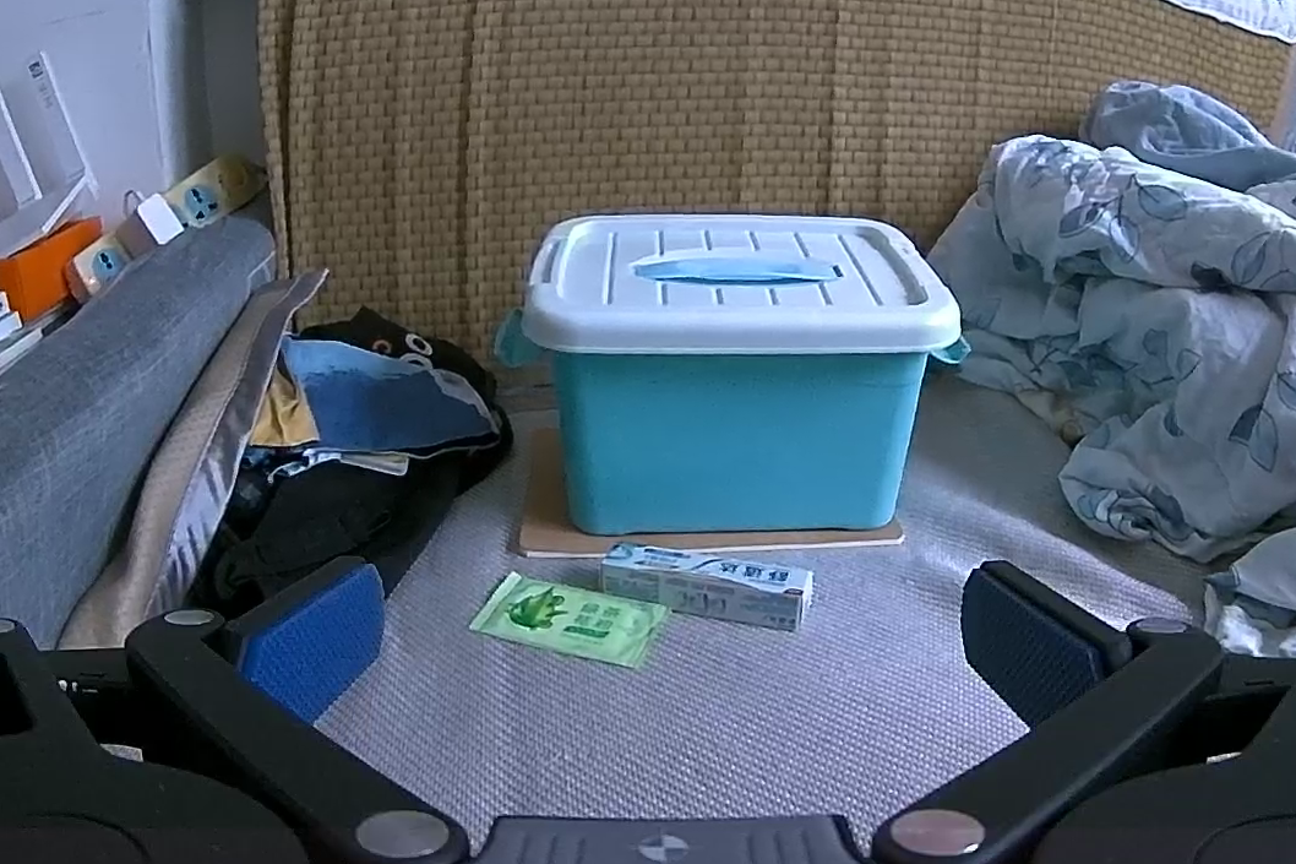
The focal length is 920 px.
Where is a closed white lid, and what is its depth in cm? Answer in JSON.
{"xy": [733, 272], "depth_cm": 58.0}
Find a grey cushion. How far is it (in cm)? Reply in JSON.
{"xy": [23, 455], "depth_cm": 34.5}
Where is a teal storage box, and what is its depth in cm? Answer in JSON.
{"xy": [740, 432], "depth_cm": 54.6}
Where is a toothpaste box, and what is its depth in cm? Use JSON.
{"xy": [709, 588], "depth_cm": 49.9}
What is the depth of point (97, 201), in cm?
74.7
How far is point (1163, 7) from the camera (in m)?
0.84
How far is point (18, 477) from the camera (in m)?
0.33
